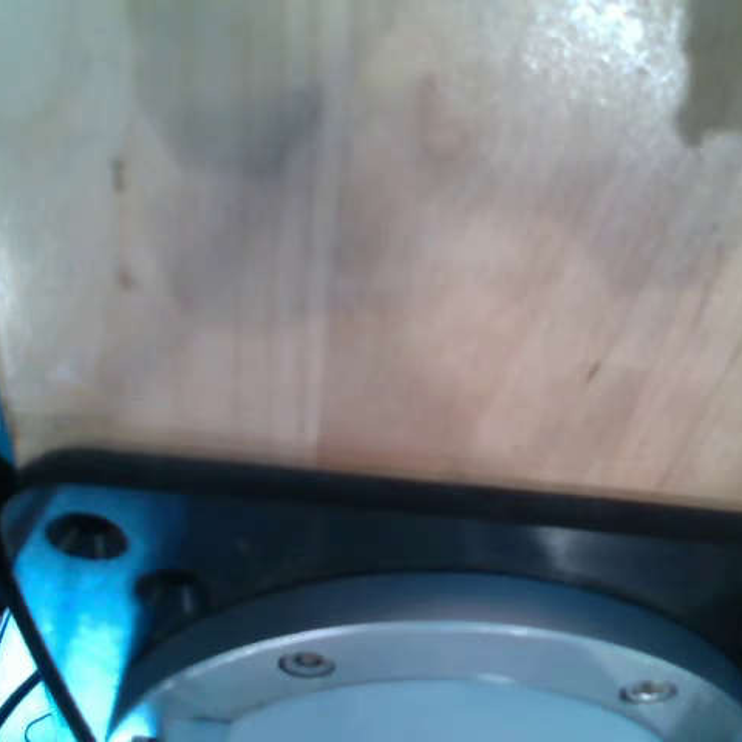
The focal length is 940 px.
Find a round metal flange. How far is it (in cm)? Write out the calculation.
Position in the image: (436, 665)
Edge pixels: (149, 657), (724, 657)
Apparent size = 724 - 149 = 575 px
True size ~ 9.1 cm
Distance = focal length * true size / apparent size = 940 * 9.1 / 575 = 14.9 cm
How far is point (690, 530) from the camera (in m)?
0.14
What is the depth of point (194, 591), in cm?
14.6
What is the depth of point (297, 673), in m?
0.14
